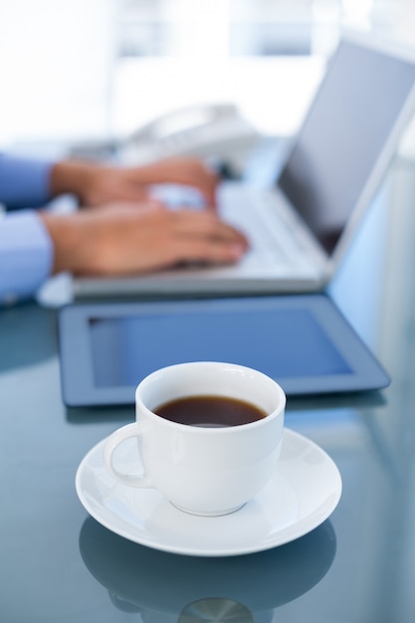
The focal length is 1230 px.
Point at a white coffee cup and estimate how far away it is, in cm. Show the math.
Position in the image: (201, 447)
Edge pixels: (107, 465), (283, 415)
Size in the image = √((283 - 107)² + (465 - 415)²) = 183 px
Actual size ≈ 10.0 cm
Distance from the camera = focal length × actual size / size in the image = 1230 × 10.0 / 183 = 67.2 cm
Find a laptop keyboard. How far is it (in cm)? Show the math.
Position in the image: (259, 226)
Edge pixels: (236, 192), (286, 264)
Size in the image = √((286 - 236)² + (264 - 192)²) = 88 px
Actual size ≈ 8.8 cm
Distance from the camera = focal length × actual size / size in the image = 1230 × 8.8 / 88 = 123.0 cm
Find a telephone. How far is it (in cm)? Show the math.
Position in the image: (182, 136)
Edge pixels: (71, 152), (254, 128)
Size in the image = √((254 - 71)² + (152 - 128)²) = 185 px
Actual size ≈ 23.5 cm
Distance from the camera = focal length × actual size / size in the image = 1230 × 23.5 / 185 = 156.2 cm
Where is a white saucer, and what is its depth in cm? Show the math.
Position in the image: (227, 532)
Edge pixels: (88, 511), (338, 499)
Size in the image = √((338 - 88)² + (511 - 499)²) = 250 px
Actual size ≈ 14.2 cm
Distance from the camera = focal length × actual size / size in the image = 1230 × 14.2 / 250 = 69.9 cm
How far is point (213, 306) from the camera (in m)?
1.006
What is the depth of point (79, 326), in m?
0.952
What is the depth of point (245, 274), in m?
1.054
